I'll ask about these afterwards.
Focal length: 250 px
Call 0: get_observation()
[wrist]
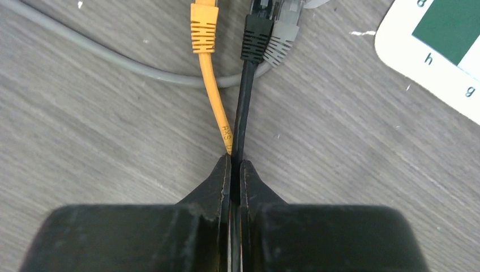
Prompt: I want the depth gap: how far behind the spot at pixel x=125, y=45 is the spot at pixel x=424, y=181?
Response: 3.5 cm

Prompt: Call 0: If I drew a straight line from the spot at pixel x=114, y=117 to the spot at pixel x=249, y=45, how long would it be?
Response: 8.6 cm

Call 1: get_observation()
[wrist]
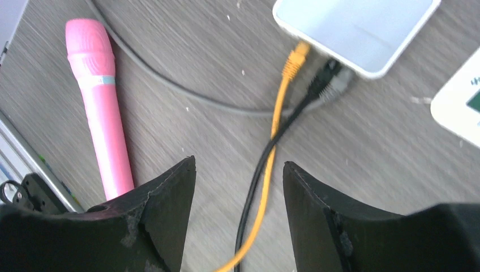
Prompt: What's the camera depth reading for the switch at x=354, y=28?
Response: 18.7 cm

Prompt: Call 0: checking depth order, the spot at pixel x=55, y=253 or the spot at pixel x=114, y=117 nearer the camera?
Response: the spot at pixel x=55, y=253

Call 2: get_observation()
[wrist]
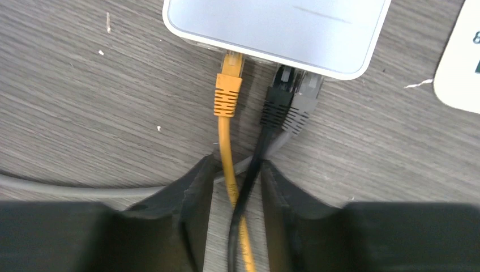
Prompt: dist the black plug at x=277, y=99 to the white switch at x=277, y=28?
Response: 3.6 cm

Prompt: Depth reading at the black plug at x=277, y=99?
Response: 13.4 cm

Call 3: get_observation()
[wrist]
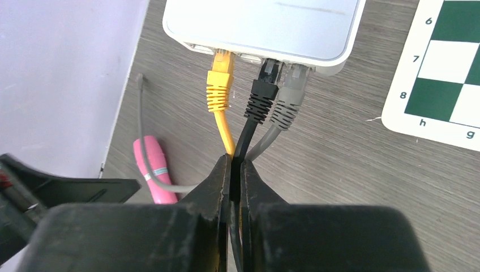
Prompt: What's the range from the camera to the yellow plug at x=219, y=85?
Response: 13.1 cm

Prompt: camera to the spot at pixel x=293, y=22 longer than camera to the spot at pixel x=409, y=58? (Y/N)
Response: N

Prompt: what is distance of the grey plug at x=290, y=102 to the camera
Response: 12.3 cm

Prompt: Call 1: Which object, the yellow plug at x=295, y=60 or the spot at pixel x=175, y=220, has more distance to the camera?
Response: the yellow plug at x=295, y=60

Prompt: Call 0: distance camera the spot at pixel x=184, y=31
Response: 13.3 cm

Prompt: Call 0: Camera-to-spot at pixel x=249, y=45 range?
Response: 12.6 cm

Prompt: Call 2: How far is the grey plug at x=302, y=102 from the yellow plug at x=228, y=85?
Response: 4.4 cm

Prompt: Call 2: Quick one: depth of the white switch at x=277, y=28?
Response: 11.7 cm

